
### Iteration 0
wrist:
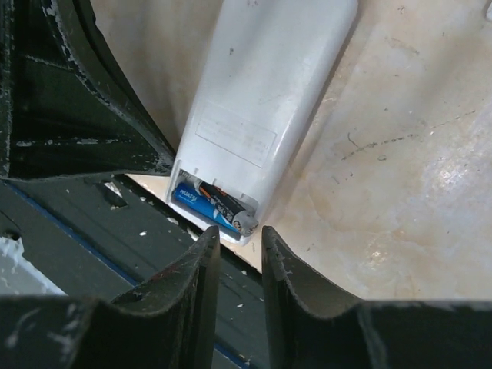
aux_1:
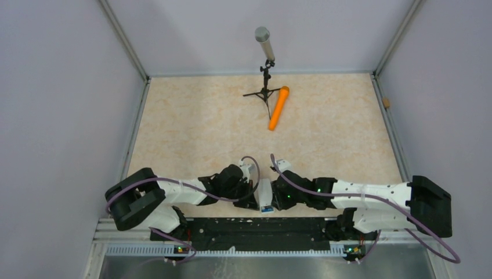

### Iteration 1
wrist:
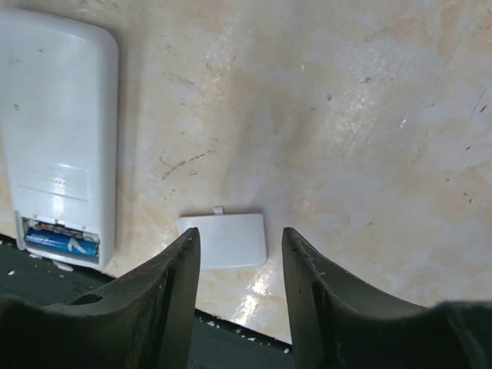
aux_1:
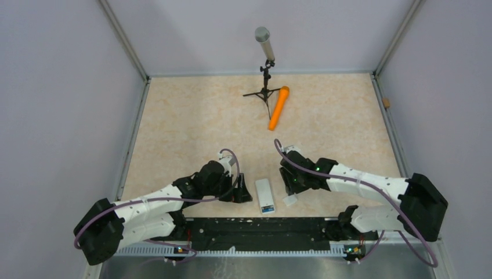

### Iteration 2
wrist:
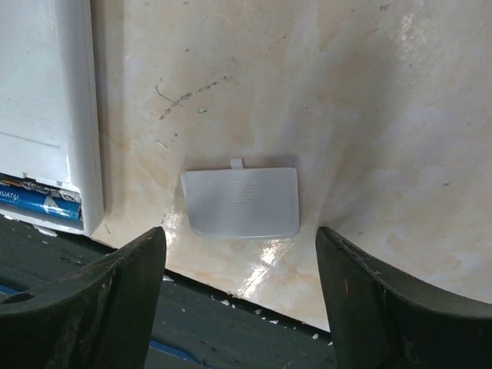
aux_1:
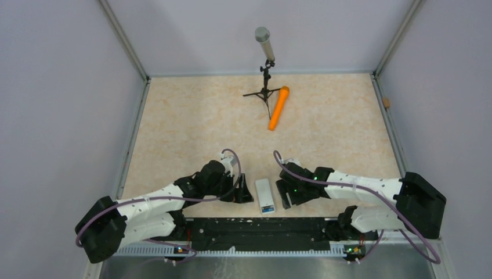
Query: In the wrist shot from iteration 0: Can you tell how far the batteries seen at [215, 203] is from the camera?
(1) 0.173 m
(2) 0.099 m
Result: 1
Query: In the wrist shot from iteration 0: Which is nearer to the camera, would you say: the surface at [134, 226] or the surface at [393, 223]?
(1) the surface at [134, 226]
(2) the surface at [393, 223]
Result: 2
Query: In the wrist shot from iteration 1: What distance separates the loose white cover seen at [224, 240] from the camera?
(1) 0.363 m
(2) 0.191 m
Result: 2
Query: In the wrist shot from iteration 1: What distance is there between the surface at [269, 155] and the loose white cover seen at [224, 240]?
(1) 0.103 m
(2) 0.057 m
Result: 2
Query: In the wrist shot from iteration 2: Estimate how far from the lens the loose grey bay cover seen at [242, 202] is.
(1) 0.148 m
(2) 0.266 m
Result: 1
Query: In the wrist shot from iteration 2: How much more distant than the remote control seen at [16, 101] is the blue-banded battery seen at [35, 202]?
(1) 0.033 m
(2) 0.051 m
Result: 1
